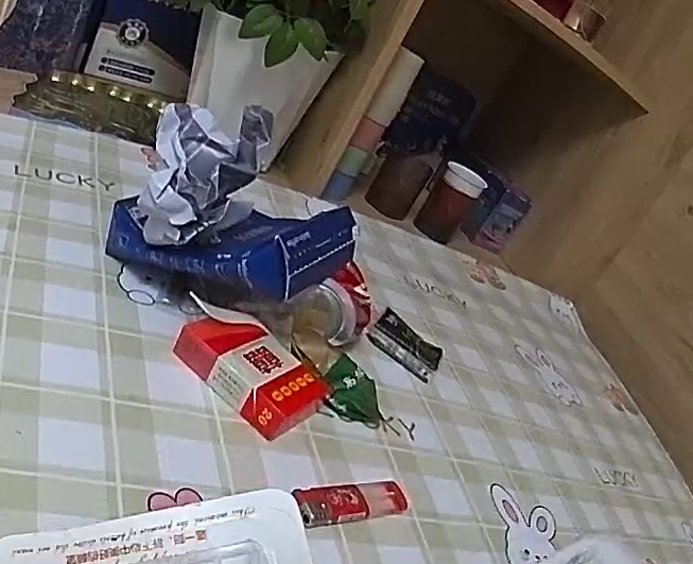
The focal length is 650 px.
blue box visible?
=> Yes
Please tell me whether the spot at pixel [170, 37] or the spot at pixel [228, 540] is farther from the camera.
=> spot at pixel [170, 37]
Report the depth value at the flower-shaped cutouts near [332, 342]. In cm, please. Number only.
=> Not visible
